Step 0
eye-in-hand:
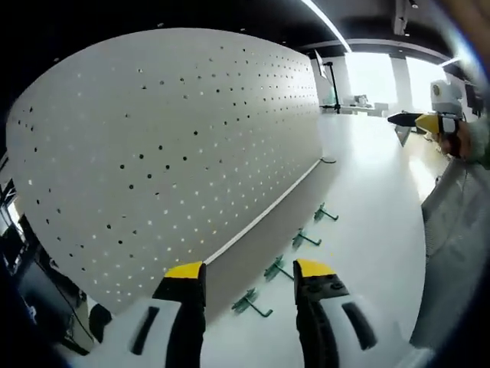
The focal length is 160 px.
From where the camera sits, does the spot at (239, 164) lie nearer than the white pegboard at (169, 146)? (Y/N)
N.

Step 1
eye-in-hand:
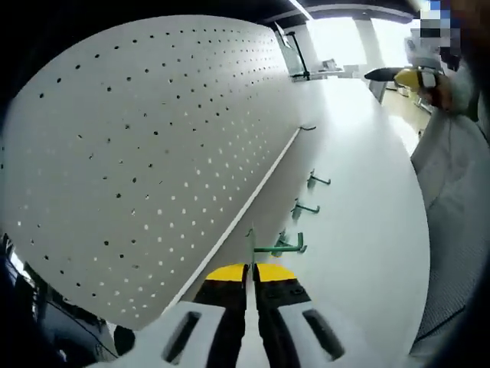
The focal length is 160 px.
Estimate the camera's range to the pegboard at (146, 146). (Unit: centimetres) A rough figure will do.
Approximately 15 cm.

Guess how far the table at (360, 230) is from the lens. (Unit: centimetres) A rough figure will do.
Approximately 20 cm.

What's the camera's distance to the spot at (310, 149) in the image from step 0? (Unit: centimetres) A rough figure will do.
Approximately 46 cm.

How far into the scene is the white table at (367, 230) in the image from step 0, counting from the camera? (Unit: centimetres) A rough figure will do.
Approximately 23 cm.

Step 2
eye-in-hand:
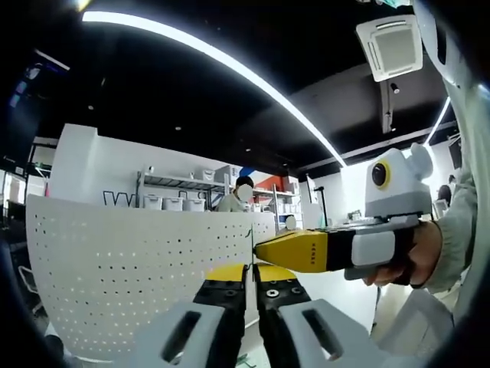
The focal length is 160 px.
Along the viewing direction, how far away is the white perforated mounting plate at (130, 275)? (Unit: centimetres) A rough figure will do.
Approximately 21 cm.

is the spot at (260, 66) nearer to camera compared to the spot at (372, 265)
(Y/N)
N.

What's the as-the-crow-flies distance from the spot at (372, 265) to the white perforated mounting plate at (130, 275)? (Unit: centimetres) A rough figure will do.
Approximately 35 cm.

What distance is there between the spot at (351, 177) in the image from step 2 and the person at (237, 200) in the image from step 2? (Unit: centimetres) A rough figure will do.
Approximately 476 cm.

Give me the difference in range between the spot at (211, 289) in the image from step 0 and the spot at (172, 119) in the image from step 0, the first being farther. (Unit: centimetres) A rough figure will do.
Approximately 4 cm.

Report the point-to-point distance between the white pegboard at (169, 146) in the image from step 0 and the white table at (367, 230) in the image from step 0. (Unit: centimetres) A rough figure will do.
Approximately 34 cm.

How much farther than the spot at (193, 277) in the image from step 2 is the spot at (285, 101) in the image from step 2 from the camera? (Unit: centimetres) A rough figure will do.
Approximately 155 cm.

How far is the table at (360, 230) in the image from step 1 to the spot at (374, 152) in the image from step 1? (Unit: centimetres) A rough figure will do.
Approximately 24 cm.

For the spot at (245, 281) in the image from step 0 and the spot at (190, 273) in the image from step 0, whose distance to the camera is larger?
The spot at (245, 281) in the image from step 0.

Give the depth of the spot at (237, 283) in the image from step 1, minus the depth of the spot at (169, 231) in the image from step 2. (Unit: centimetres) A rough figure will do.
-22 cm.

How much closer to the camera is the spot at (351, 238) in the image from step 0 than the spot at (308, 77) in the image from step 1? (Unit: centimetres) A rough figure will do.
150 cm.

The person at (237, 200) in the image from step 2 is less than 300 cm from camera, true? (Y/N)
Y.

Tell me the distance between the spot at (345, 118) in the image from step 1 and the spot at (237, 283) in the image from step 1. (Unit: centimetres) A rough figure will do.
Approximately 63 cm.

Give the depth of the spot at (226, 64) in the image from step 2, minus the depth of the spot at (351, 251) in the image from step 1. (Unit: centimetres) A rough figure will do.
106 cm.

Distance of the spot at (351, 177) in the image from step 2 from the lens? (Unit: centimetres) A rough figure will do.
Approximately 479 cm.

